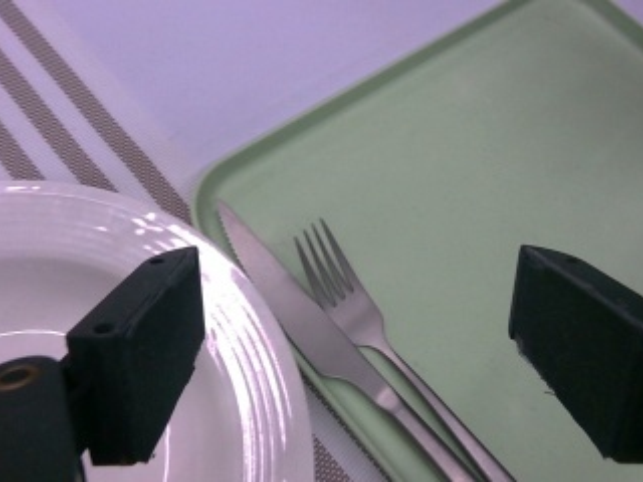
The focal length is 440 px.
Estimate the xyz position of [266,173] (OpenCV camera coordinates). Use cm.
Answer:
(-3.0, -3.6, 23.6)

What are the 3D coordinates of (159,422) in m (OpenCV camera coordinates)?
(-0.029, 0.032, 0.077)

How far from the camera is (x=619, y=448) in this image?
0.07m

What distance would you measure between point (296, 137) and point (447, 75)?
0.12m

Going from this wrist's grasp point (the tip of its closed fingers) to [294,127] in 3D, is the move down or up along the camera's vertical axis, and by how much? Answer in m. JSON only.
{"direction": "up", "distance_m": 0.071}

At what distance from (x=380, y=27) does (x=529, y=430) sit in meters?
0.27

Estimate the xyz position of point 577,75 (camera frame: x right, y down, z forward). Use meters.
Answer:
(0.192, -0.124, 0.323)

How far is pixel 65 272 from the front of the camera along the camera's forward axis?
7.00 inches

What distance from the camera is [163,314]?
0.258ft

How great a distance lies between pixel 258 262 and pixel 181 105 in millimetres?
107

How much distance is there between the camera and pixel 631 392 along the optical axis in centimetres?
6.7

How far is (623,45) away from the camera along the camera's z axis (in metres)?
0.35

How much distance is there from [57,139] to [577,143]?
1.042 feet

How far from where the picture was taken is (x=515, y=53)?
1.051 feet

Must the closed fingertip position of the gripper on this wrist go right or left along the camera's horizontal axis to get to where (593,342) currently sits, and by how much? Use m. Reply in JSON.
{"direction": "right", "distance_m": 0.037}

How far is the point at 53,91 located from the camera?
237mm

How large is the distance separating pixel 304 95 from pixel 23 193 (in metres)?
0.16

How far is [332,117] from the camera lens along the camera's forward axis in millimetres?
259

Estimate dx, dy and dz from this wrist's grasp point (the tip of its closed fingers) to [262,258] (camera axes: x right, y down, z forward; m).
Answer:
(-0.039, 0.001, 0.099)

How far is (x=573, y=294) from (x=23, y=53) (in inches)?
11.51

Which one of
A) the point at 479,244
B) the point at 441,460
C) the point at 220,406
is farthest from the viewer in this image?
the point at 479,244

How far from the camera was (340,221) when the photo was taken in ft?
0.76

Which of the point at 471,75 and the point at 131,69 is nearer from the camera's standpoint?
the point at 131,69

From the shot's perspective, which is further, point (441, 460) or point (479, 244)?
point (479, 244)

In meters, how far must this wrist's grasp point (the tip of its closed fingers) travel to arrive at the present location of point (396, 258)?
0.12

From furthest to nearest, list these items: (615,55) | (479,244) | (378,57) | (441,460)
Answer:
(615,55), (378,57), (479,244), (441,460)

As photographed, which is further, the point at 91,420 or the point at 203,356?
the point at 203,356
